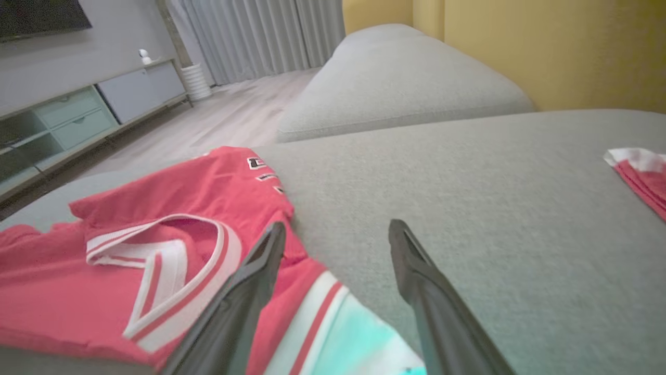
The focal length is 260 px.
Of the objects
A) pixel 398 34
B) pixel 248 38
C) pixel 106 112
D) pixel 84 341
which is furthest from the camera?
pixel 248 38

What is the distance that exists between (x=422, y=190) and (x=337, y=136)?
7.13 inches

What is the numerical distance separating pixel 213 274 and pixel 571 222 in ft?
0.790

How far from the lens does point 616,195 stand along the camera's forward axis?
181 millimetres

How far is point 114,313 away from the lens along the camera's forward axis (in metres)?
0.163

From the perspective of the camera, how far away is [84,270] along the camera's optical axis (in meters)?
0.198

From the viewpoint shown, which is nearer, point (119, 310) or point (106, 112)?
point (119, 310)

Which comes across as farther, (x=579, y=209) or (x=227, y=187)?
(x=227, y=187)

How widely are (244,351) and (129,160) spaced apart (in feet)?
7.169

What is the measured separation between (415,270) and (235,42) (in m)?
4.054

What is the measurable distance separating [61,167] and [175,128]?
2.699ft

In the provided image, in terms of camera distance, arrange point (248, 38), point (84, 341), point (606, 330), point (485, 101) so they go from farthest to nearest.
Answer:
point (248, 38) → point (485, 101) → point (84, 341) → point (606, 330)

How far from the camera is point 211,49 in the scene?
333.4 cm

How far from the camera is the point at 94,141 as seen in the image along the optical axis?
177.6 centimetres

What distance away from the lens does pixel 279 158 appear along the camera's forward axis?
335mm

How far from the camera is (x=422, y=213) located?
199 millimetres

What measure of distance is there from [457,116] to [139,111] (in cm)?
258.2

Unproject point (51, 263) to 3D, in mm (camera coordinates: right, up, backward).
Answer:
(-235, -46, -203)

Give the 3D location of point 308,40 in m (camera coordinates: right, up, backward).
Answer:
(-0.313, 2.078, -3.148)

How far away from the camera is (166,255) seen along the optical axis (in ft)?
0.605

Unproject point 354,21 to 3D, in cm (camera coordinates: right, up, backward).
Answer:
(19.1, 170.0, -230.1)

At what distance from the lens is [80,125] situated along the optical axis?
1.694 m

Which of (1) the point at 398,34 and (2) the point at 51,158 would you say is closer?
(1) the point at 398,34
